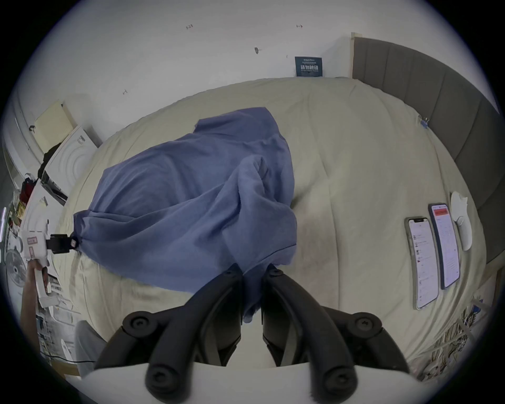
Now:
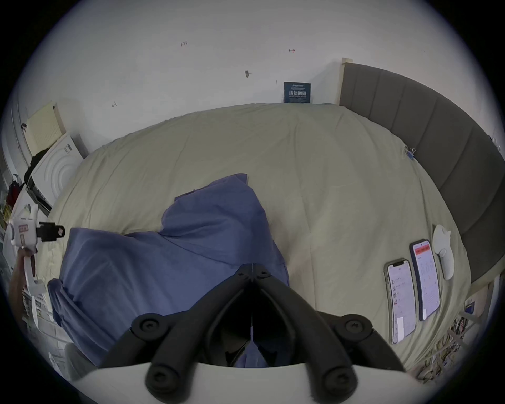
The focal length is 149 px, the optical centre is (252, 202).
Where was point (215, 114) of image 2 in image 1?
[227, 89]
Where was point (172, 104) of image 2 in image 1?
[184, 84]
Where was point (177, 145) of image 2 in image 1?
[193, 116]
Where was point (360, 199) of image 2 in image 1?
[376, 155]
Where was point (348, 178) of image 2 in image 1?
[363, 136]
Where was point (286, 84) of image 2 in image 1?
[296, 58]
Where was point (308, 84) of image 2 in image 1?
[320, 59]
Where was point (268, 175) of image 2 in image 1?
[284, 132]
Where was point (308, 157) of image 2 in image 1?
[322, 118]
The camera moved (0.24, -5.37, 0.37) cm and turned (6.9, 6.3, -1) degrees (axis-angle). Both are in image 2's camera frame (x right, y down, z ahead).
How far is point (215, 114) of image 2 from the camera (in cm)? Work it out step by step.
In image 1: (227, 89)
Lens distortion: too large to triangulate
Depth ≈ 63.3 cm
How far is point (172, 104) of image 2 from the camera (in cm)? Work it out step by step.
In image 1: (184, 84)
Lens distortion: too large to triangulate
Depth ≈ 73.6 cm
